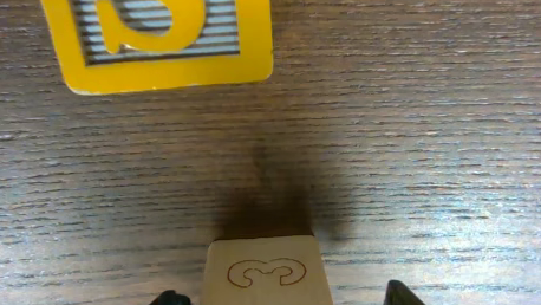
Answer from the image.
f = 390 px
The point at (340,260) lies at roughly 10.9 cm from the camera.
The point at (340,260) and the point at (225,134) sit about 5.0 cm from each other.
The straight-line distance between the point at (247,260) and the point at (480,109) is 6.9 cm.
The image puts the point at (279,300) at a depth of 8.4 cm.
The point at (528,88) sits 9.3 cm from the camera.
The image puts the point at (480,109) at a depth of 9.4 cm.
